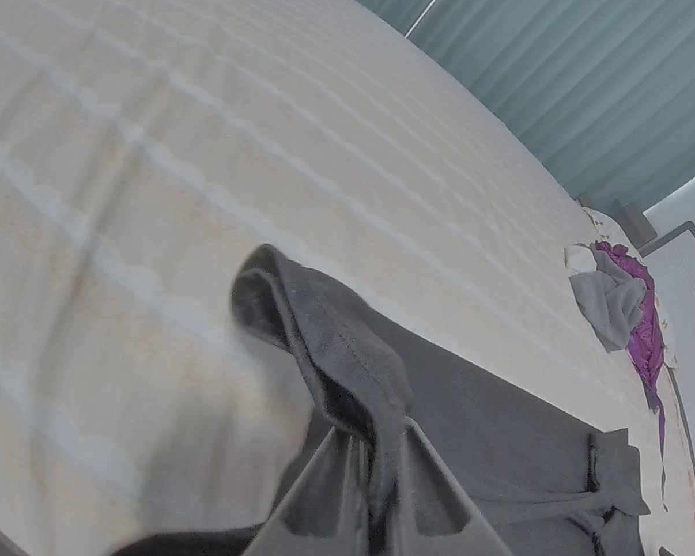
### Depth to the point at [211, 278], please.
15.8 cm.

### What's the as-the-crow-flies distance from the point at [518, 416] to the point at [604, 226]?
137.1 cm.

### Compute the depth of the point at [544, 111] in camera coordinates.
117.4 cm.

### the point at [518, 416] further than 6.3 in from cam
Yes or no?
Yes.

